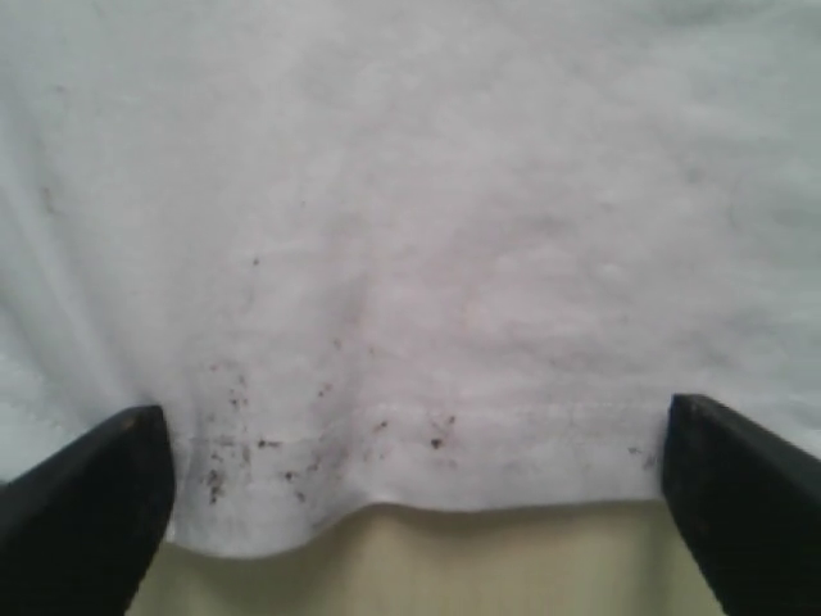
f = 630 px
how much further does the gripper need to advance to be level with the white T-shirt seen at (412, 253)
17 millimetres

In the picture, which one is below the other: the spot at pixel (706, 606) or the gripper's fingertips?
The spot at pixel (706, 606)

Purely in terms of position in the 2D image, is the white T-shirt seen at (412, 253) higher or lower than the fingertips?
Higher

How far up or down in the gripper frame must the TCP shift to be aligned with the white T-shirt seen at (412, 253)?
Up: 33 millimetres

